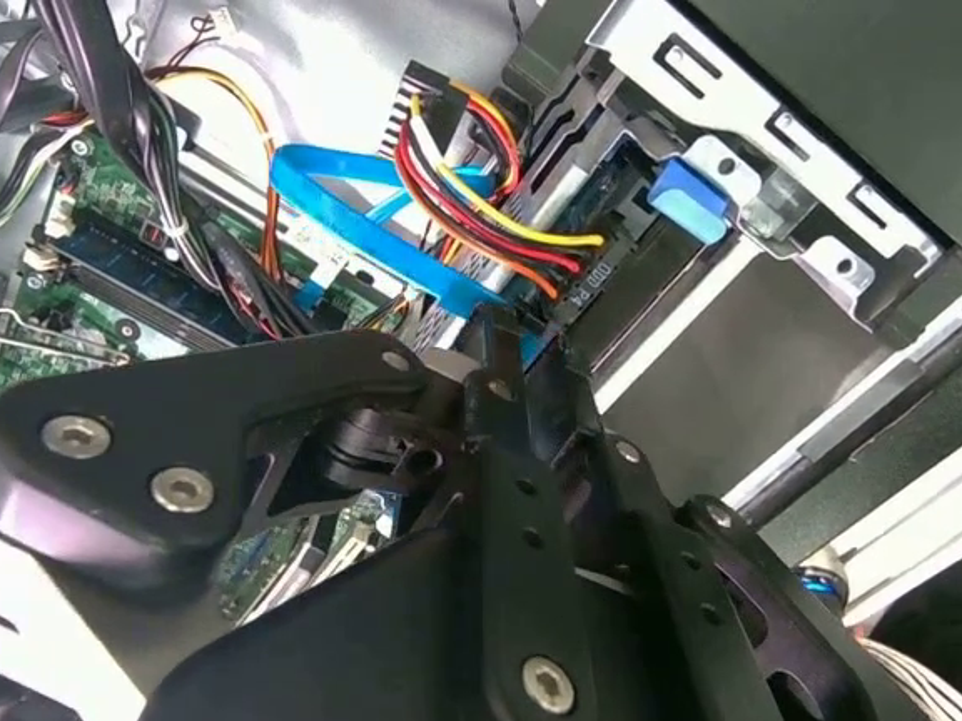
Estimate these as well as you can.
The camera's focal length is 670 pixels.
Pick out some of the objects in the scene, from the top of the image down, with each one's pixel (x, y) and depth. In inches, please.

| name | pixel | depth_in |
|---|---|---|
| black wire bundle | [137, 122] | 7.8 |
| blue plastic latch | [678, 192] | 5.2 |
| black RAM module | [109, 262] | 11.0 |
| blue plastic latch | [309, 294] | 10.2 |
| black wire bundle | [273, 304] | 9.7 |

